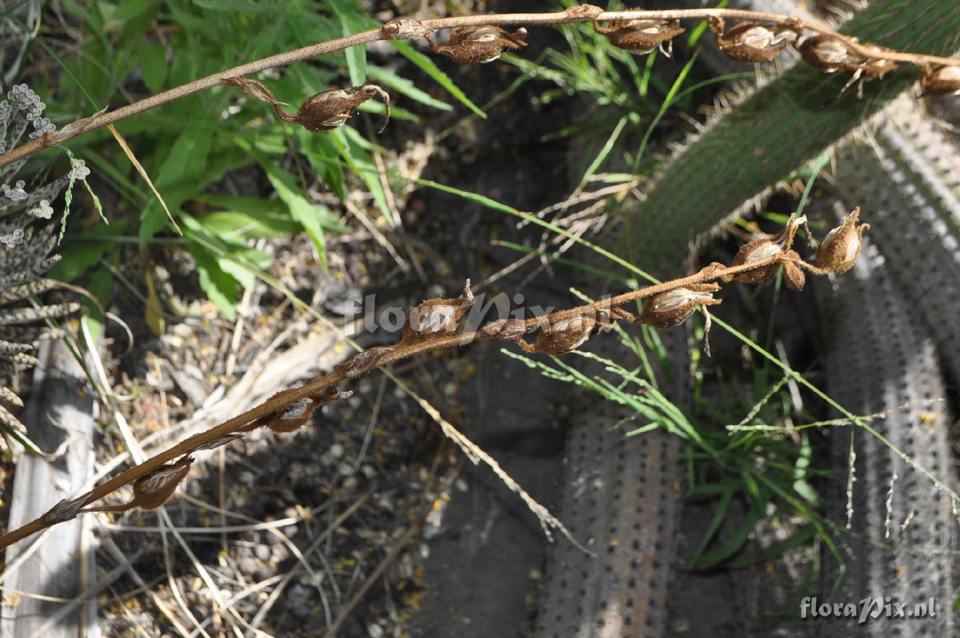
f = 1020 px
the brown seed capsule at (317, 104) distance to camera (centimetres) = 23
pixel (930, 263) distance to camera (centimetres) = 38
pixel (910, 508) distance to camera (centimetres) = 37
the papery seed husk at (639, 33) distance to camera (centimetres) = 26
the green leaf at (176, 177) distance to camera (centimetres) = 32
